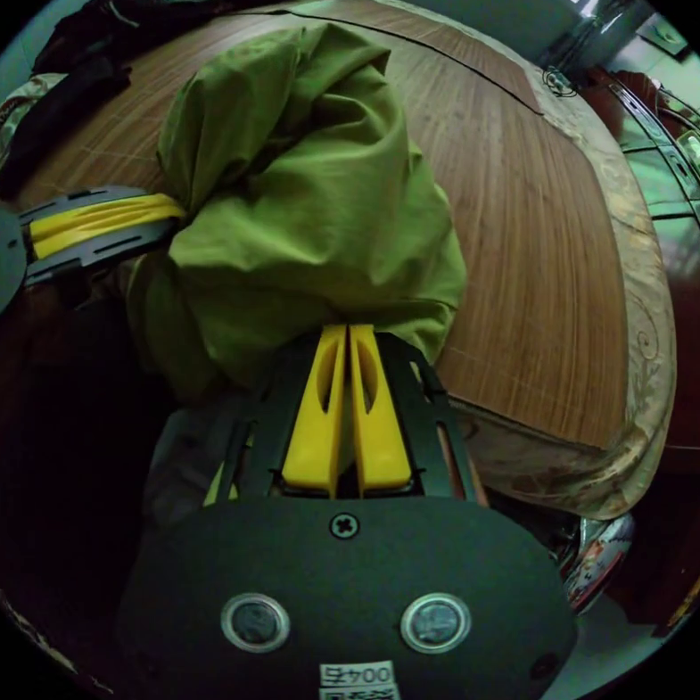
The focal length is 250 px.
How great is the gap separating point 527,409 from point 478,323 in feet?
0.323

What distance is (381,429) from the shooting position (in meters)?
0.073

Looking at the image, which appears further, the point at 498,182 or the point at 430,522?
the point at 498,182

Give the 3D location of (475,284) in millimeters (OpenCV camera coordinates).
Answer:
(113, -58, 202)

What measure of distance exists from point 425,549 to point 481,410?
0.173 m

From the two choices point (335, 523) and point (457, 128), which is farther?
point (457, 128)

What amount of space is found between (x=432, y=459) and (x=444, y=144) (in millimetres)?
336

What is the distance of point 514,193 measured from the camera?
0.788 ft

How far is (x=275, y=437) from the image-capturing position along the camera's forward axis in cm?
7.0

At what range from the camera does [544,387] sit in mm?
206

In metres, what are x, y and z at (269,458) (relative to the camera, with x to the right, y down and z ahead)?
(-0.023, 0.031, 0.065)

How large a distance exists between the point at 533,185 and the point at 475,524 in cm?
42.2

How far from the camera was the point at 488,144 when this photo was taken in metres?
0.248

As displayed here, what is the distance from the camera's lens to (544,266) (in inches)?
9.07

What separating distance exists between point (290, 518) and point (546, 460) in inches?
12.40

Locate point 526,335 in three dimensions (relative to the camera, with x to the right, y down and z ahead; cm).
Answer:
(17.3, -1.2, 20.8)

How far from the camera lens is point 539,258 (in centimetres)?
23.0

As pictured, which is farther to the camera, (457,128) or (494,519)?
(457,128)

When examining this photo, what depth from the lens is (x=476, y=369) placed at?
19.0cm

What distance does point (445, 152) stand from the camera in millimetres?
224
